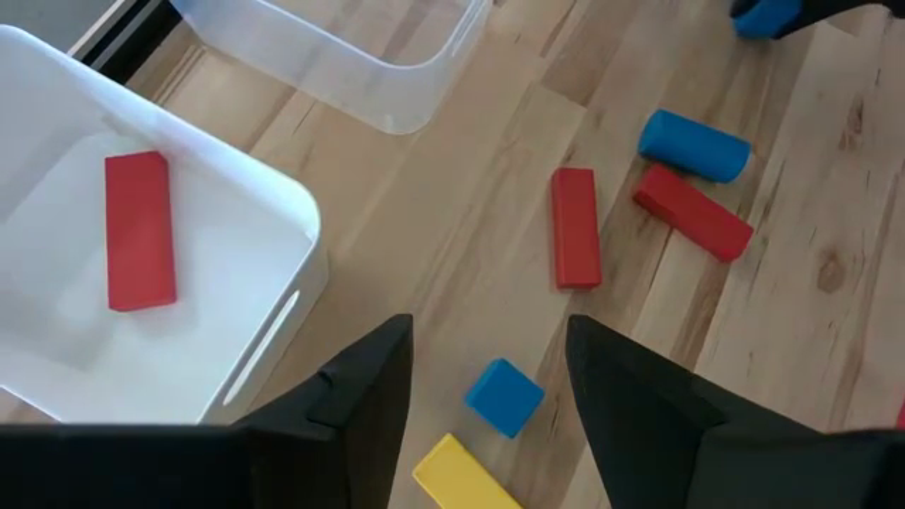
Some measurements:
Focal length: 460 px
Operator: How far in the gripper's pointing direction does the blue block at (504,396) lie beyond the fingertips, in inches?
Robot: 4.1 inches
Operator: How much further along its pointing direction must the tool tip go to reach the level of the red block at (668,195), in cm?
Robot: 19.8 centimeters
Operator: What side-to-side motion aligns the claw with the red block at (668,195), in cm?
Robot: Right by 12.8 centimeters
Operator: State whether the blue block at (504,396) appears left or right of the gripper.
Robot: Right
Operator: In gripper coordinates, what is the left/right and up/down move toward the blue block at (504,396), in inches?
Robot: Right by 0.6 inches / down by 3.7 inches
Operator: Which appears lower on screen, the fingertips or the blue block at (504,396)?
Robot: The blue block at (504,396)
